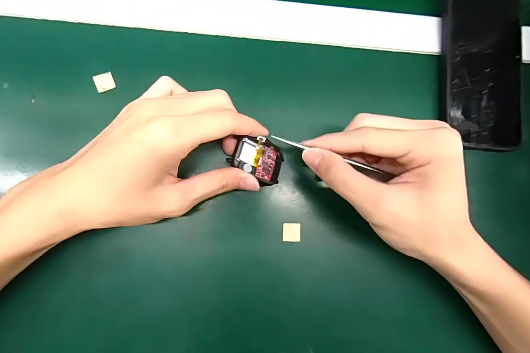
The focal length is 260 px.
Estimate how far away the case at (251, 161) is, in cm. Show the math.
Edges: (236, 143), (279, 172)
Physical span ≈ 4.5 cm
Apparent span = √((279 − 236)² + (172 − 143)²) = 52 px
Depth = focal length × physical span / apparent span = 260 × 4.5 / 52 = 22.5 cm
